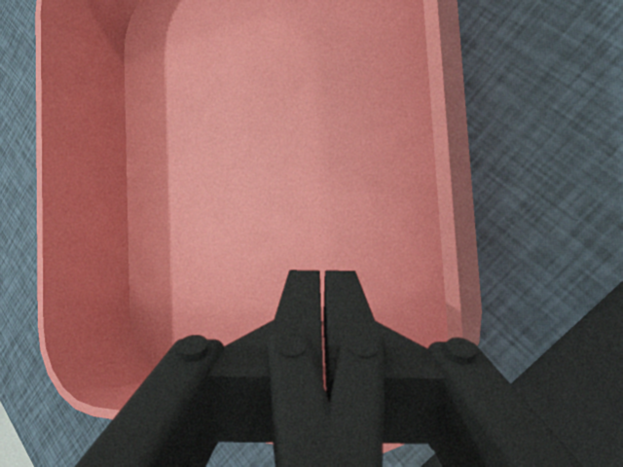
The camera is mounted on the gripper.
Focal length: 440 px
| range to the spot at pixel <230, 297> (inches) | 6.7 |
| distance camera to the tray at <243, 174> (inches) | 6.7 |
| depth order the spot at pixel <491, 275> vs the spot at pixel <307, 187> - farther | spot at pixel <307, 187> |
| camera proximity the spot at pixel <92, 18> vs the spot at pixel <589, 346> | spot at pixel <589, 346> |
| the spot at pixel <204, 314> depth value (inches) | 7.0 |
